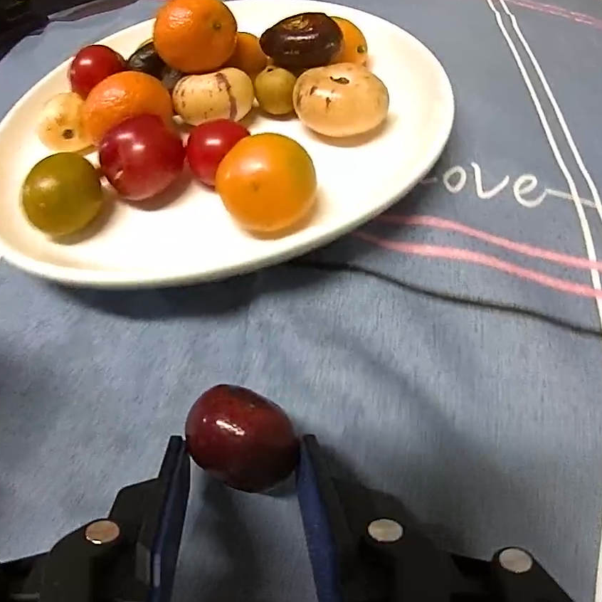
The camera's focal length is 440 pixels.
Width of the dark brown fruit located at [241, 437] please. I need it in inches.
Approximately 1.3 inches.
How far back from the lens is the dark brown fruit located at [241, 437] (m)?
Approximately 0.110 meters.
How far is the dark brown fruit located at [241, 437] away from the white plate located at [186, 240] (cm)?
Approximately 9.8 centimeters.
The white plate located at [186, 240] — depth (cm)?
Approximately 17.8 centimeters.
